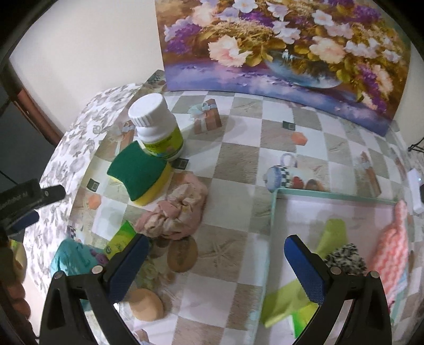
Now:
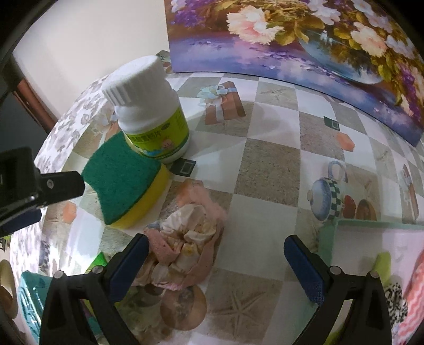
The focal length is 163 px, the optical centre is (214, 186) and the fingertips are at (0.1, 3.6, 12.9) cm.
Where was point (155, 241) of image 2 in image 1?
[164, 206]
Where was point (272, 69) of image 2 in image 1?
[245, 86]
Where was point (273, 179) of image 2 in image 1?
[238, 167]
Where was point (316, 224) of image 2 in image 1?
[269, 195]
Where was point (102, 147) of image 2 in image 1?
[123, 152]
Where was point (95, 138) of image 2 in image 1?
[112, 145]
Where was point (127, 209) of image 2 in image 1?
[145, 190]
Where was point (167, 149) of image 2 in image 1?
[170, 152]
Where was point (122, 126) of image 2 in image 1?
[141, 139]
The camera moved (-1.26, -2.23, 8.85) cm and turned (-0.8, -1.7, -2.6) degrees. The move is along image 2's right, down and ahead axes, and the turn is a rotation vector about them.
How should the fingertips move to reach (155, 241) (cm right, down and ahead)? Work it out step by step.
In image 1: (164, 206)
Lens distortion: too large to triangulate
Estimated depth ~ 11.0 cm
Right of the camera ~ -4.4 cm
Down from the camera ~ 4.0 cm
Offset = (right, down, depth) - fingertips = (-4.4, 4.0, 11.0) - (0.1, 3.6, 12.9) = (-4.5, 0.4, -1.9) cm
Between the fingers? maybe
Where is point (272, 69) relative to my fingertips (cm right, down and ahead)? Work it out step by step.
In image 1: (245, 86)
Lens distortion: too large to triangulate
Estimated depth ~ 21.1 cm
Right of the camera ~ 9.8 cm
Down from the camera ~ -19.8 cm
Offset = (right, down, depth) - fingertips = (9.8, -19.8, 21.1) - (0.1, 3.6, 12.9) = (9.7, -23.4, 8.2) cm
Between the fingers? no
